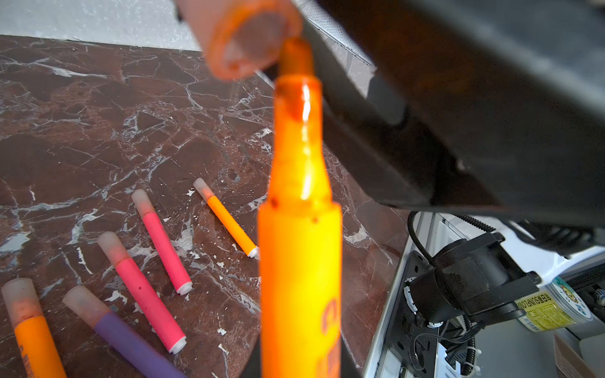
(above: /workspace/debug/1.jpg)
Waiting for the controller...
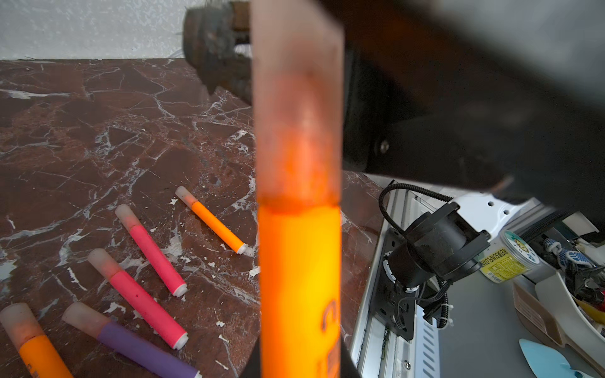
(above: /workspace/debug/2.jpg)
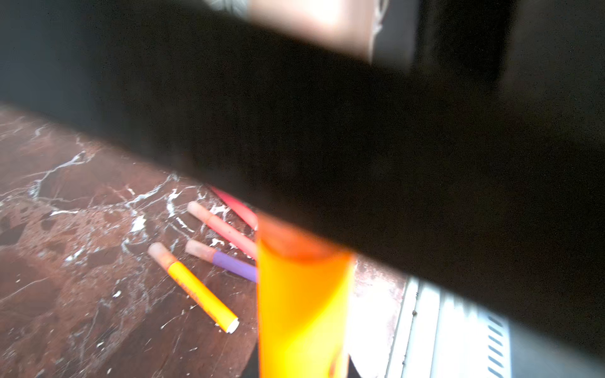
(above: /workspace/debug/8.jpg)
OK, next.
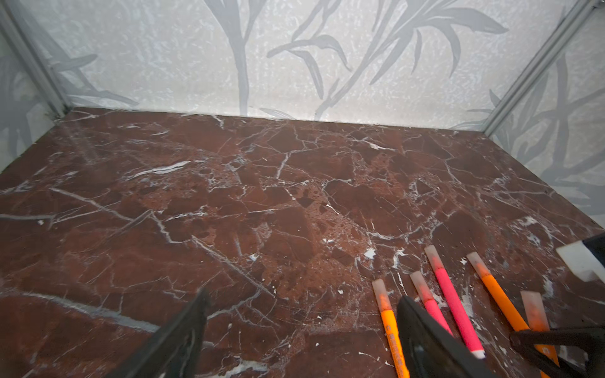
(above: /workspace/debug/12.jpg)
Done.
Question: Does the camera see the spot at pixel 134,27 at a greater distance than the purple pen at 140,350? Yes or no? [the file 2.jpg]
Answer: yes

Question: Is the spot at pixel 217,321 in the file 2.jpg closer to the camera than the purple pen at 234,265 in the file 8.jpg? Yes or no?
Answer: yes

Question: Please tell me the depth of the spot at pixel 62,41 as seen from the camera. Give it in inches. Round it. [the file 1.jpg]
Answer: approximately 15 inches

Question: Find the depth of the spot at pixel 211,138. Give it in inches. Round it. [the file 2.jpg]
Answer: approximately 17 inches

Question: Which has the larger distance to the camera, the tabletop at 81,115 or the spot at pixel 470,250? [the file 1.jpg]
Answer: the tabletop at 81,115

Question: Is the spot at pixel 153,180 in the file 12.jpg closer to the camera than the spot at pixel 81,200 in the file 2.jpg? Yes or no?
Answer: no

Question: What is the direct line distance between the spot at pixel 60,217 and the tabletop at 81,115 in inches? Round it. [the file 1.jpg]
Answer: approximately 7 inches

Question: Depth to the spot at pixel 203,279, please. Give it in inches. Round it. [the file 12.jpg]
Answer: approximately 10 inches

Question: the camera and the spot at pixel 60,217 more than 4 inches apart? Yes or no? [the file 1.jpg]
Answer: yes

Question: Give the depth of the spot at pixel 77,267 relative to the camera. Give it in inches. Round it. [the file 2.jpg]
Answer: approximately 9 inches

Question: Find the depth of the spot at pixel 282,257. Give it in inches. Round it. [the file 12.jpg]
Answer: approximately 12 inches

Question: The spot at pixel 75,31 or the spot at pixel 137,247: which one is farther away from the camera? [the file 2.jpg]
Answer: the spot at pixel 75,31

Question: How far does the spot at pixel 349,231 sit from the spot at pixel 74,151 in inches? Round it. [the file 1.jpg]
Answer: approximately 16 inches

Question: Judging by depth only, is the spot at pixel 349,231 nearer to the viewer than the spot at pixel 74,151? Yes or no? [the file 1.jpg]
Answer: no

